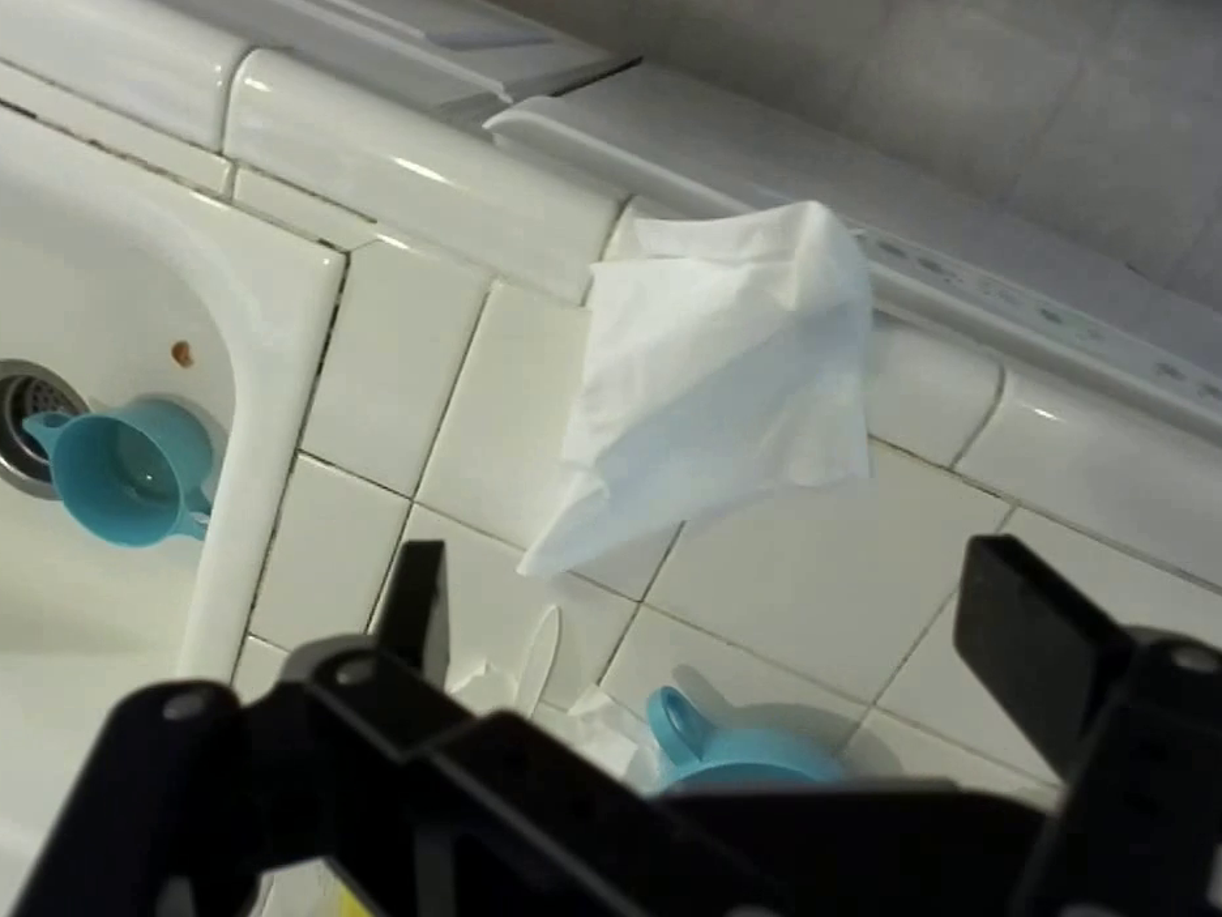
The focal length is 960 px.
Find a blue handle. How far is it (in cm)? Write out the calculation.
Position in the image: (683, 732)
Endpoints: (647, 700), (702, 753)
Size in the image = √((702 - 647)² + (753 - 700)²) = 76 px
True size ≈ 3.1 cm
Distance from the camera = focal length × true size / size in the image = 960 × 3.1 / 76 = 39.2 cm
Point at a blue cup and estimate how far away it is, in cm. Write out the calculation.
Position in the image: (132, 455)
Endpoints: (114, 410), (133, 546)
Size in the image = √((133 - 114)² + (546 - 410)²) = 137 px
True size ≈ 9.3 cm
Distance from the camera = focal length × true size / size in the image = 960 × 9.3 / 137 = 65.2 cm
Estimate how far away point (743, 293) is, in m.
0.310
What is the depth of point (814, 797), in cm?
9.5
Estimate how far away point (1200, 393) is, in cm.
43.1
